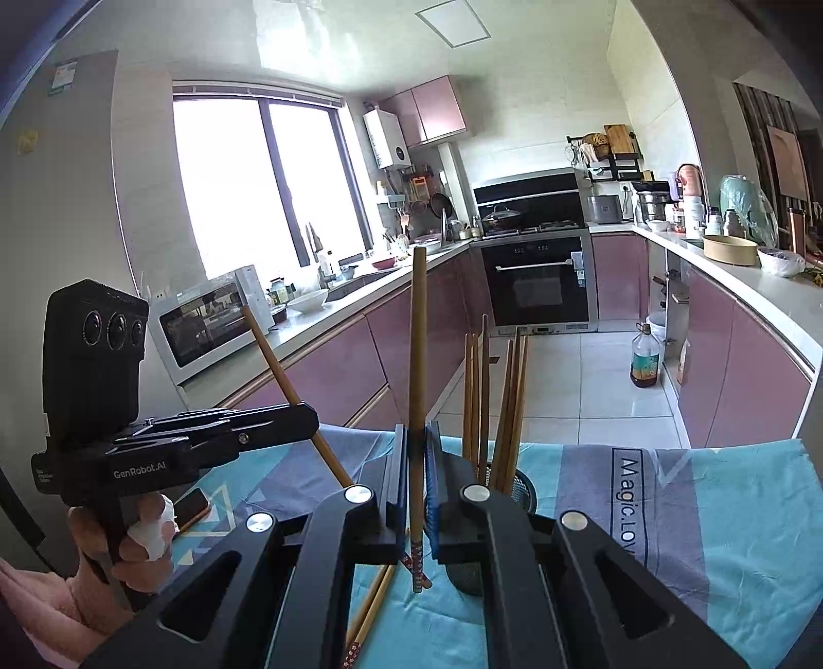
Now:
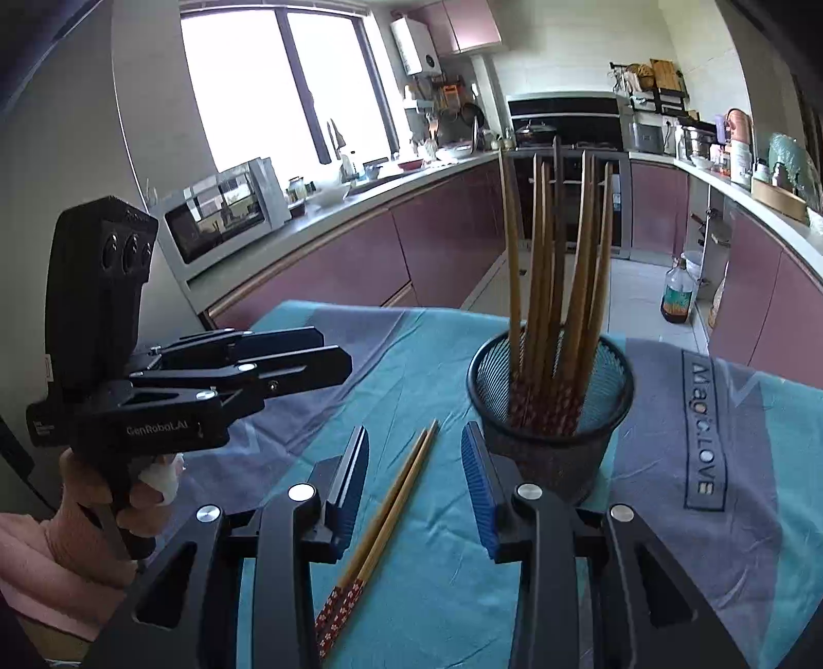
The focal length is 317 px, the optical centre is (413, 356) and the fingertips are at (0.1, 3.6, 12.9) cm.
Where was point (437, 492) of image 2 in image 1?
[410, 580]
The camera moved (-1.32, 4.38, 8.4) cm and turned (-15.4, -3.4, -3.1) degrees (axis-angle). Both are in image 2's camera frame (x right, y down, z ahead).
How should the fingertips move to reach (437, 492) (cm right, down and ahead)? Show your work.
Same point in image 1: (410, 580)
Lens distortion: too large to triangulate
Estimated depth ~ 21.3 cm
Right of the camera ~ 1.7 cm
Down from the camera ~ 9.8 cm
Offset = (right, down, depth) - fingertips = (1.7, 9.8, 21.3) - (0.1, 3.6, 12.9) = (1.6, 6.2, 8.4) cm
Would the fingertips close on that exact spot? no
